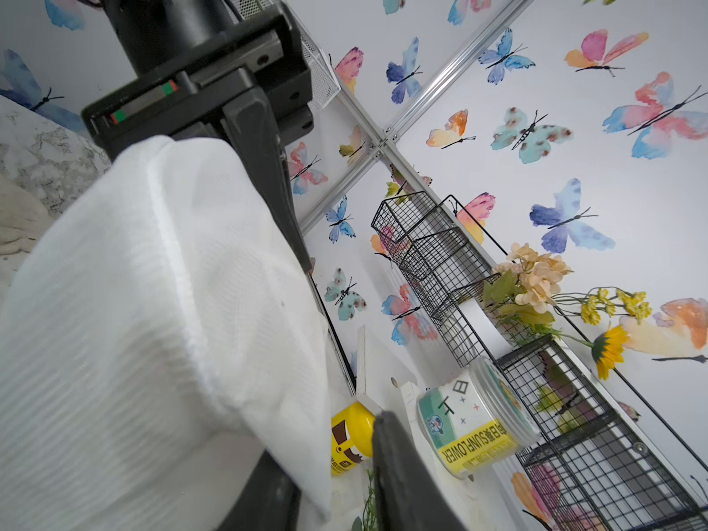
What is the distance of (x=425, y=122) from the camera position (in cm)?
82.1

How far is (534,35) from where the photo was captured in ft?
2.332

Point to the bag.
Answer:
(125,321)

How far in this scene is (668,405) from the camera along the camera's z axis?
45.1cm

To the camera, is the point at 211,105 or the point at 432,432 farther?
the point at 432,432

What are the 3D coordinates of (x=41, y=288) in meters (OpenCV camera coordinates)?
(-0.067, 0.005, 0.058)

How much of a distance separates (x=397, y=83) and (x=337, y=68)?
171 mm

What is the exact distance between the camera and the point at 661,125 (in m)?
0.545

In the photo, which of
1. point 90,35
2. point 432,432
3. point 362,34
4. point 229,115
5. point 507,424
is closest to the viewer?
point 229,115

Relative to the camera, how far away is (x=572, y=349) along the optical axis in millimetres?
494

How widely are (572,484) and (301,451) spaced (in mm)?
577

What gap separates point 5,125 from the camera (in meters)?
0.393

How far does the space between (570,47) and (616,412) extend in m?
0.661

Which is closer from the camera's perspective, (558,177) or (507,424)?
(507,424)

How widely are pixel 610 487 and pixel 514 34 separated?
0.855 metres

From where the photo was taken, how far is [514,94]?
703mm

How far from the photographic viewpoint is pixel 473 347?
44.3 cm

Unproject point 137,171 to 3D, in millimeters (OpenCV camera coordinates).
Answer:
(-48, -19, 61)
